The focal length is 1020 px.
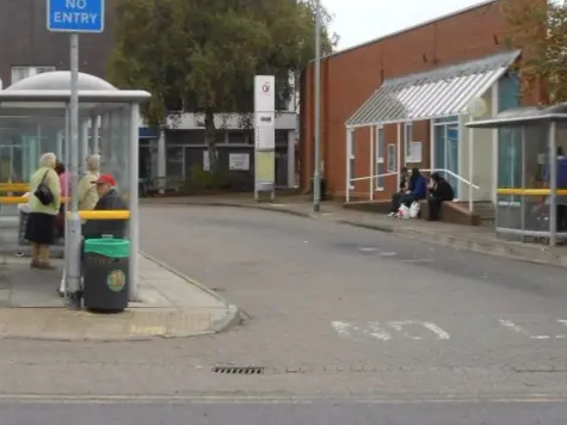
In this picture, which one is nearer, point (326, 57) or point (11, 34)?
point (326, 57)

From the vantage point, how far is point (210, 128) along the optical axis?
46999 mm

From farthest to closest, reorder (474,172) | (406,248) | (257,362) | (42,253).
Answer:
(474,172), (406,248), (42,253), (257,362)

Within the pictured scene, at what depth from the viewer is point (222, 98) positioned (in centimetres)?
4475

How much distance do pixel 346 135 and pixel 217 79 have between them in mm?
7053

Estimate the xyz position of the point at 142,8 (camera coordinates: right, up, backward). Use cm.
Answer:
(-600, 867, -4347)

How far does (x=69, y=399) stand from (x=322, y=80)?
3671cm

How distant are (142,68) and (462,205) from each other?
67.7 feet

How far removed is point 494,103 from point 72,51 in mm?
18449

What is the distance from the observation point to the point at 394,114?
32622 millimetres

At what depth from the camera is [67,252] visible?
12088mm

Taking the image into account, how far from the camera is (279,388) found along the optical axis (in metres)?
8.60

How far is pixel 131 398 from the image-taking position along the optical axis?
803 cm

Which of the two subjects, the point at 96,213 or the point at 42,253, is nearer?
the point at 96,213

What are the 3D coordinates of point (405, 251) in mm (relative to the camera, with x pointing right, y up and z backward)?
(2452, -781, -20617)

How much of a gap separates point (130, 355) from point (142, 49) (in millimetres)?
35561

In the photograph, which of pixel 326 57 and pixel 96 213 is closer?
pixel 96 213

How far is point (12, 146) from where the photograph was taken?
57.0 ft

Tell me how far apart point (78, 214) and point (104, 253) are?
2.52 ft

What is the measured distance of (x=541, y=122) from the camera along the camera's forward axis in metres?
20.2

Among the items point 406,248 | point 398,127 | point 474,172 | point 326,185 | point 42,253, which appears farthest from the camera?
point 326,185

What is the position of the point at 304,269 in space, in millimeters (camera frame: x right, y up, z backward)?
(363, -959, -17302)

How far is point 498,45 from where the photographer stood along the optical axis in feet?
95.3
